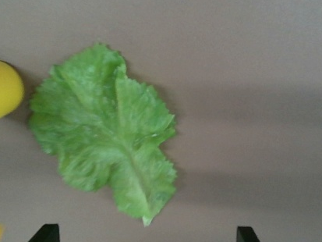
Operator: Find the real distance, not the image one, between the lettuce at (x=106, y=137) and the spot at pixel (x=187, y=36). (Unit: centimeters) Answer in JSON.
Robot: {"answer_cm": 10.8}
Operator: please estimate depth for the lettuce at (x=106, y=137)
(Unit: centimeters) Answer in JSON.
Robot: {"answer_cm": 25.8}
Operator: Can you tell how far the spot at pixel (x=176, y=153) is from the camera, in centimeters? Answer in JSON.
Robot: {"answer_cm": 27.6}
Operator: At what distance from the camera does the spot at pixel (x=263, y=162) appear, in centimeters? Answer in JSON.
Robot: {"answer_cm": 27.6}
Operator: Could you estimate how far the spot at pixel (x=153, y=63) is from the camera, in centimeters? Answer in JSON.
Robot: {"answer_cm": 25.1}
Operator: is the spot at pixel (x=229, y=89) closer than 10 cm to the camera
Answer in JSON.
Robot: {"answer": false}
